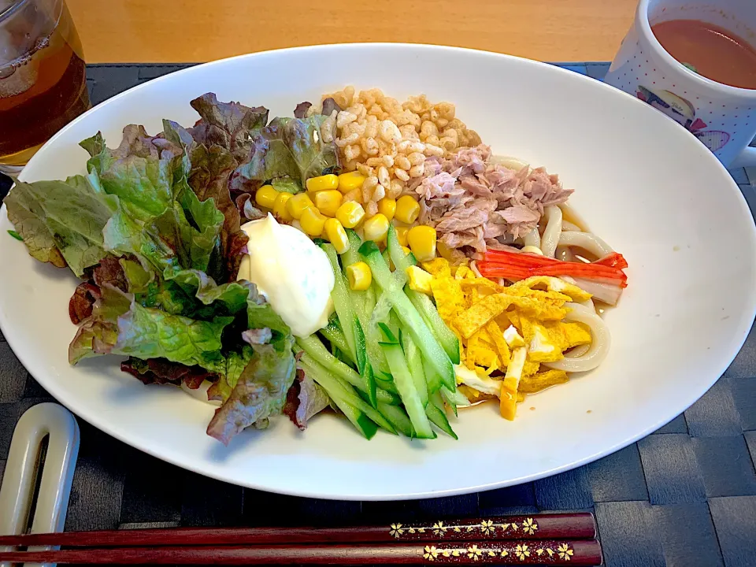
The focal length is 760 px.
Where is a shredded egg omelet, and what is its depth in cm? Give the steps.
Position in the image: (506, 331)
Opposite edges: (423, 267), (566, 374)
Size in pixels = √((566 - 423)² + (374 - 267)²) = 179 px
Actual size ≈ 6.6 cm
Distance = focal length × actual size / size in pixels = 760 × 6.6 / 179 = 28.0 cm
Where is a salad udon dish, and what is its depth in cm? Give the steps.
Position in the image: (326, 262)
Opposite edges: (14, 234), (619, 295)
Size in pixels = √((619 - 14)² + (295 - 234)²) = 608 px
Actual size ≈ 22.1 cm
Distance = focal length × actual size / size in pixels = 760 × 22.1 / 608 = 27.6 cm
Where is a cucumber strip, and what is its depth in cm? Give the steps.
Position in the image: (349, 320)
Opposite edges: (327, 244), (374, 406)
Size in pixels = √((374 - 327)² + (406 - 244)²) = 169 px
Actual size ≈ 6.1 cm
Distance = focal length × actual size / size in pixels = 760 × 6.1 / 169 = 27.4 cm
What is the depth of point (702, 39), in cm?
30.6
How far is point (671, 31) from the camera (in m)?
0.305
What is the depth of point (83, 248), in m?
0.266
